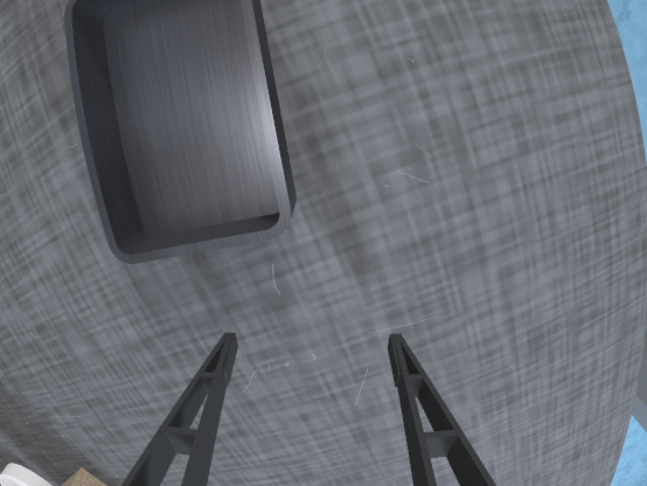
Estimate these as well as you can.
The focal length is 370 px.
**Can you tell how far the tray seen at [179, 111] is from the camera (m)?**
About 0.138 m from the camera.

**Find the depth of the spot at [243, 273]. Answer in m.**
Roughly 0.164 m from the viewpoint.

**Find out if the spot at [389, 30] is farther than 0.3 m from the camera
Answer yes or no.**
no

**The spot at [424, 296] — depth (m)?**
Depth: 0.167 m.

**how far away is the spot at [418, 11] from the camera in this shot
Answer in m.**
That's 0.129 m.

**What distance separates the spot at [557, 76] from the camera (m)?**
Estimated at 0.135 m.

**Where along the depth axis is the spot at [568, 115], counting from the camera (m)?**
That's 0.140 m.

